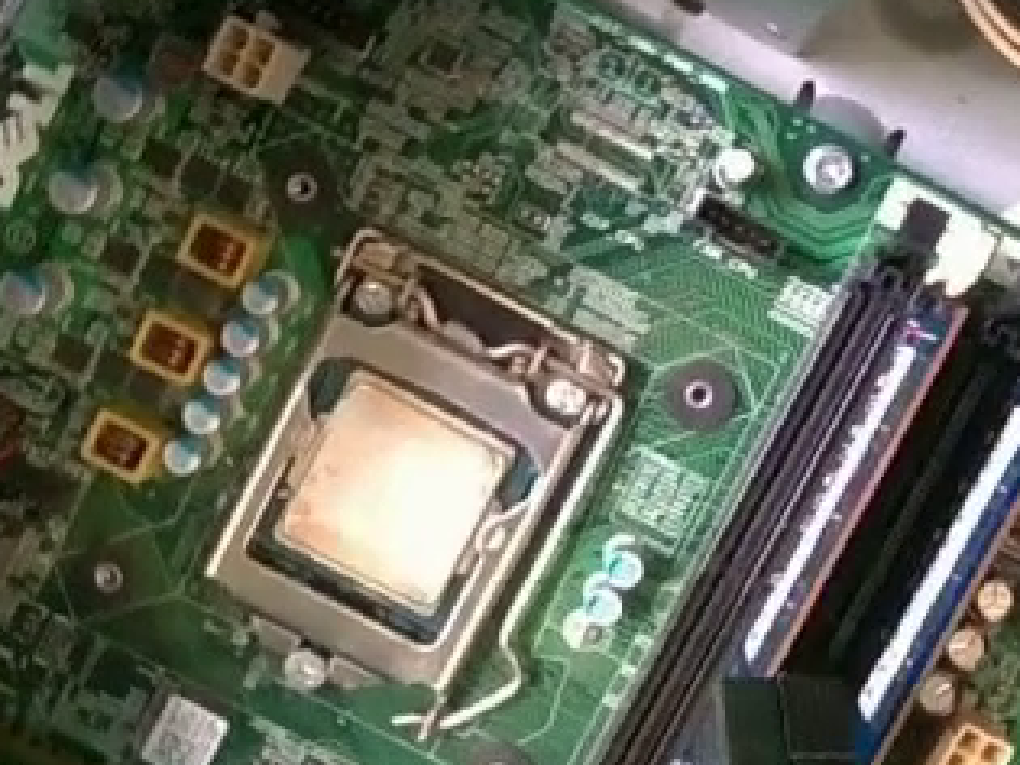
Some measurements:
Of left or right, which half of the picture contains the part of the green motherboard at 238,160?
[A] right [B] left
B
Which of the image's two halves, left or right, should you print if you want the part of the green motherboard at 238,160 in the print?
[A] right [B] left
B
